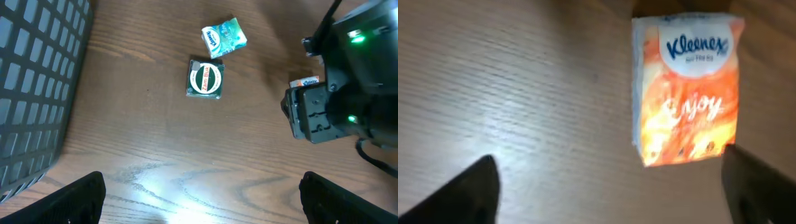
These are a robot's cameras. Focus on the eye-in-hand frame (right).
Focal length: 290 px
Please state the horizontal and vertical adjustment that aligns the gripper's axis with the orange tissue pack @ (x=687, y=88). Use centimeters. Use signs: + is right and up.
[+3.9, +0.6]

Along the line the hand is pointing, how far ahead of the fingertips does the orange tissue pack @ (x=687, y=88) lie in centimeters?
4.9

